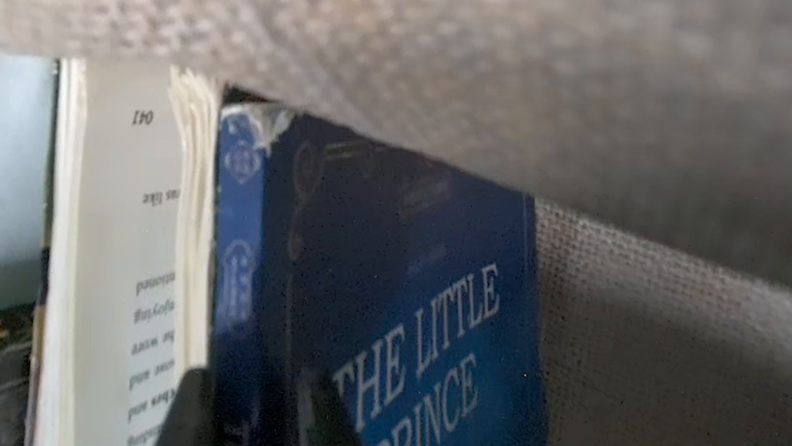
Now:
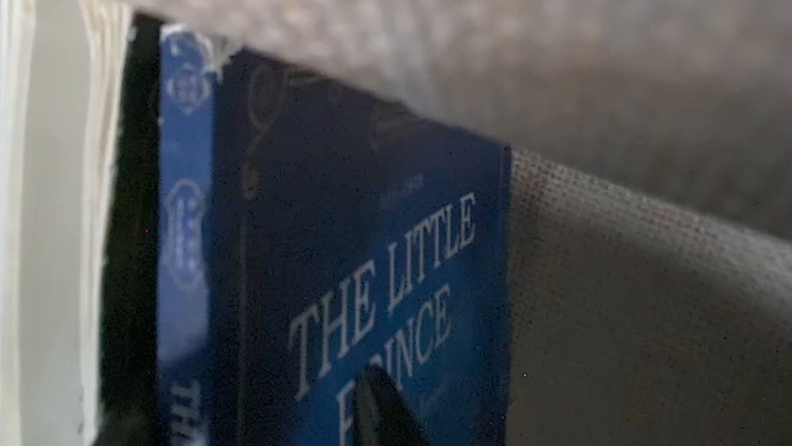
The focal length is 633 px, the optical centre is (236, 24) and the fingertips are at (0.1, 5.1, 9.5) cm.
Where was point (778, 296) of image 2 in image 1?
out of view
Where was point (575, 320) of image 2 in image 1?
[610, 395]
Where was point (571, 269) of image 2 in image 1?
[601, 342]
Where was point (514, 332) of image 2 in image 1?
[551, 410]
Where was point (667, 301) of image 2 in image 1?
[698, 372]
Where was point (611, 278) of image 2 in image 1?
[640, 349]
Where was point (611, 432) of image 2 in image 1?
out of view
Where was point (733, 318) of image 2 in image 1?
[767, 389]
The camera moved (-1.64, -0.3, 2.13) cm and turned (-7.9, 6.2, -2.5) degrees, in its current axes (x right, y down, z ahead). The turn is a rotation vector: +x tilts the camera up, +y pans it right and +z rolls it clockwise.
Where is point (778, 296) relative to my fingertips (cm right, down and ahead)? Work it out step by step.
In image 1: out of view, so can't triangulate
Depth by eye ≈ 15.8 cm
Right of the camera ≈ 13.6 cm
Down from the camera ≈ 6.3 cm
Offset = (right, down, depth) − fingertips = (13.6, 6.3, 15.8) − (0.1, 5.1, 9.5) = (13.5, 1.2, 6.3) cm
If I closed now, would that point be between the fingertips? no
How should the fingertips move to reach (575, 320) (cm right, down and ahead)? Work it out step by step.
In image 1: (610, 395)
Lens distortion: small
Without the rotation = (610, 395) rotated by (7.9, -6.2, 2.5) degrees = (490, 283)
Disparity in x = 490 − 575 = -85 px
Pixels from centre = 490 − 236 = 254 px
Depth = (focal length × move right − pixels from centre × move ahead) ÷ disparity = (633 × (-1.64) − 254 × 2.13) ÷ (-85) = (-1038.12 − 541.02) ÷ (-85) = -1579.14 ÷ (-85) = 18.6 cm
Right of the camera ≈ 10.0 cm
Down from the camera ≈ 8.1 cm
Offset = (right, down, depth) − fingertips = (10.0, 8.1, 18.6) − (0.1, 5.1, 9.5) = (9.9, 3.0, 9.1) cm
If I closed now, would that point be between the fingertips? no
